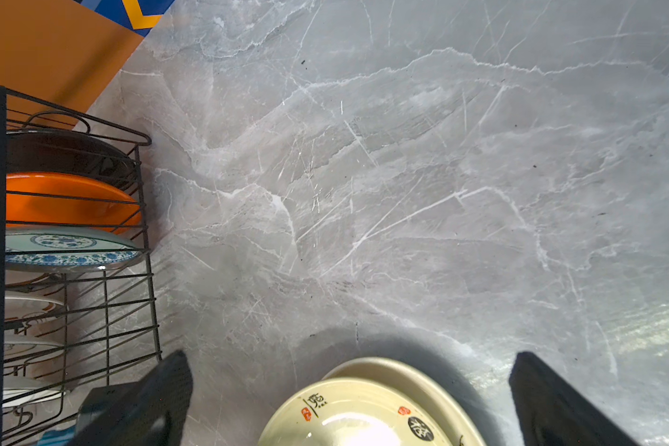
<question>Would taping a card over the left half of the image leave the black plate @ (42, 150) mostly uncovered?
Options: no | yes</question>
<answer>no</answer>
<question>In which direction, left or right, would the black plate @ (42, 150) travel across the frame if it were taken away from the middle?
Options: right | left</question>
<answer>left</answer>
